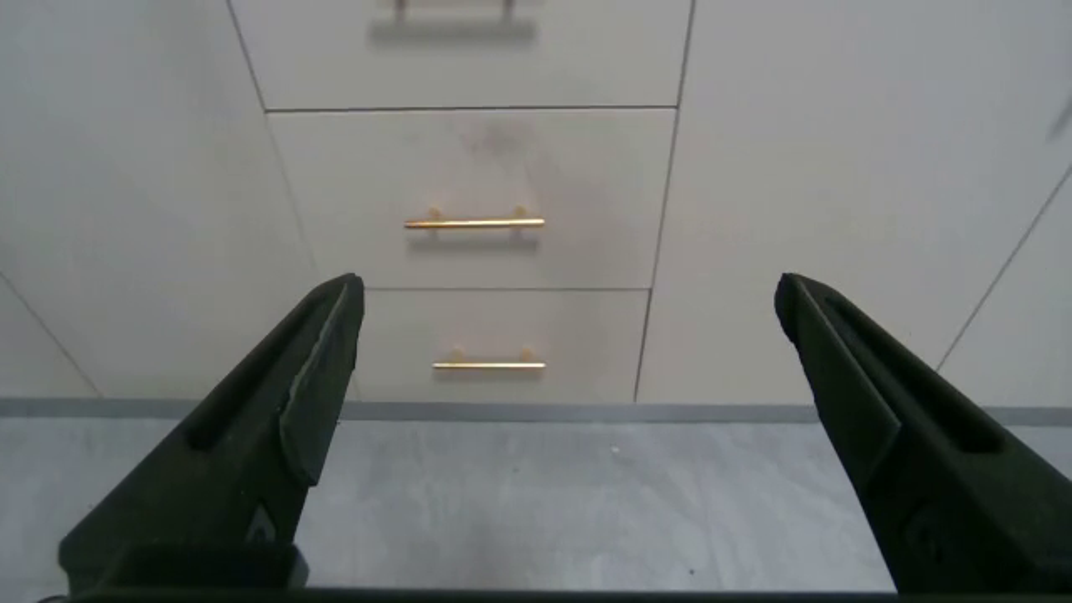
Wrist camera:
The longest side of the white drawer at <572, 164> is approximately 407 mm.
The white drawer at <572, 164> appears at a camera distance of 583 mm.
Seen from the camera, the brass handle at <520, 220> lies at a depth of 627 mm.
